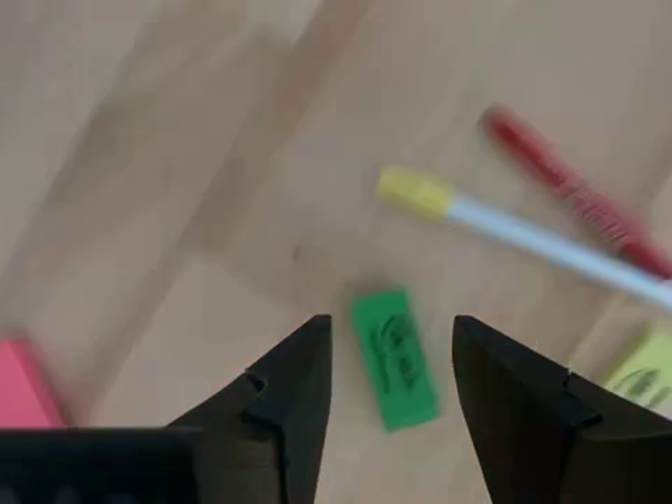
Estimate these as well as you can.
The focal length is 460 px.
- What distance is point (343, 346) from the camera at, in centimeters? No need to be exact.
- 16 centimeters.
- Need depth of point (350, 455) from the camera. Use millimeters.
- 157 millimeters.
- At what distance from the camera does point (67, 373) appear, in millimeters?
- 156 millimeters.
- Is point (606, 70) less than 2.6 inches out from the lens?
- Nope.
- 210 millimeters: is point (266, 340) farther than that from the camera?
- Nope.
